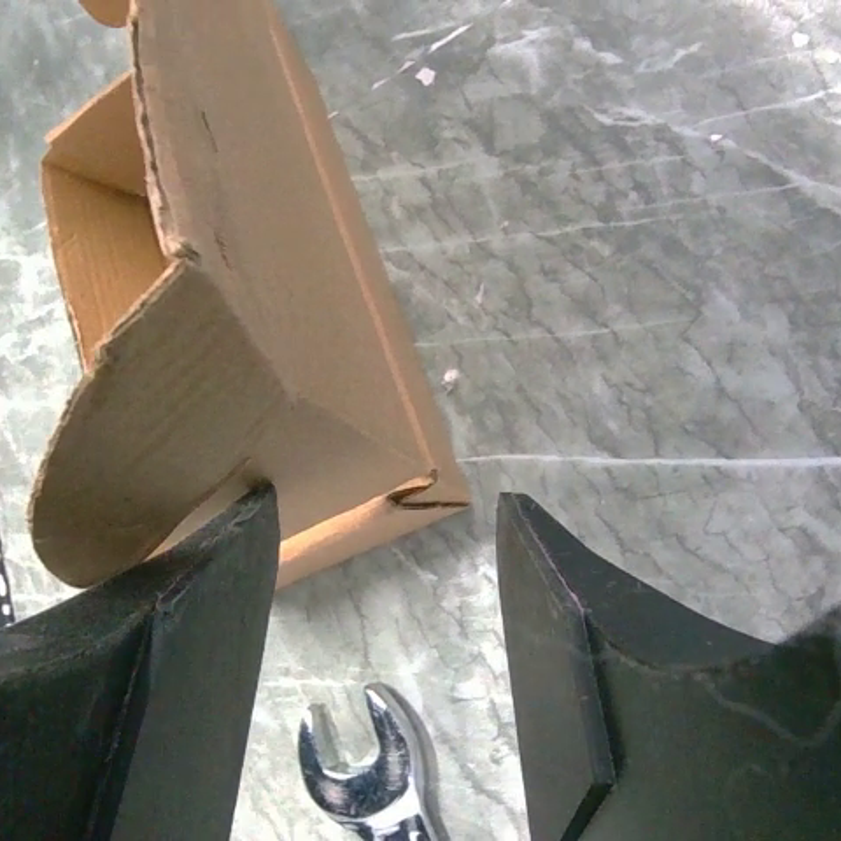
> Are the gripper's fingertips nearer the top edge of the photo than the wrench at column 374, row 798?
yes
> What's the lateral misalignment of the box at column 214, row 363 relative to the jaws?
left by 2.4 cm
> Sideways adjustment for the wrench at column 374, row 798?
left by 0.8 cm
